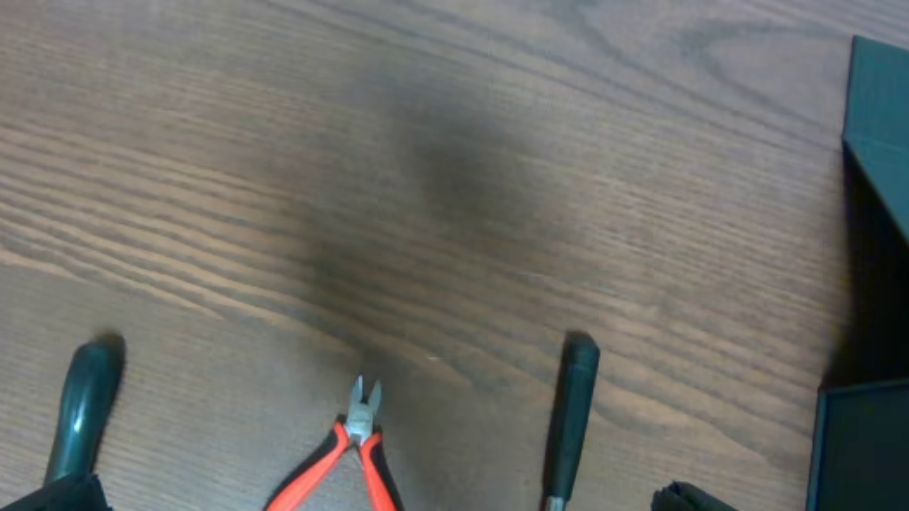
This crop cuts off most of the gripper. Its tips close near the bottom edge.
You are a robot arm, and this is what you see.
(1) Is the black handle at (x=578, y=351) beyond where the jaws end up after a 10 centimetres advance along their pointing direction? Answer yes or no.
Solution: yes
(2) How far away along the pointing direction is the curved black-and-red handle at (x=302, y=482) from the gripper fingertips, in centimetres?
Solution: 13.4 centimetres
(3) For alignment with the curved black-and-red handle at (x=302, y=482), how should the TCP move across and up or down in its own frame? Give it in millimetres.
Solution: left by 38 millimetres, down by 120 millimetres
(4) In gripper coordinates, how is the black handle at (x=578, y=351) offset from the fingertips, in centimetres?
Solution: right by 10.3 centimetres, down by 7.6 centimetres, forward by 18.4 centimetres
